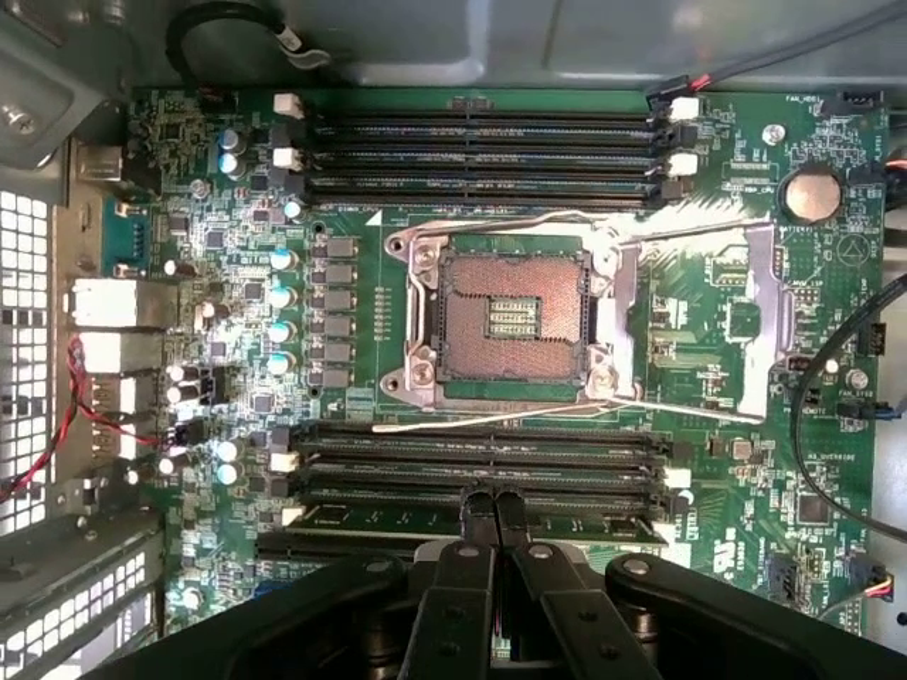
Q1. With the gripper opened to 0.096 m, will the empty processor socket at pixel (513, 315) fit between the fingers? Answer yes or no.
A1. Yes

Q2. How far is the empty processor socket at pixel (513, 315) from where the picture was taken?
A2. 0.220 m

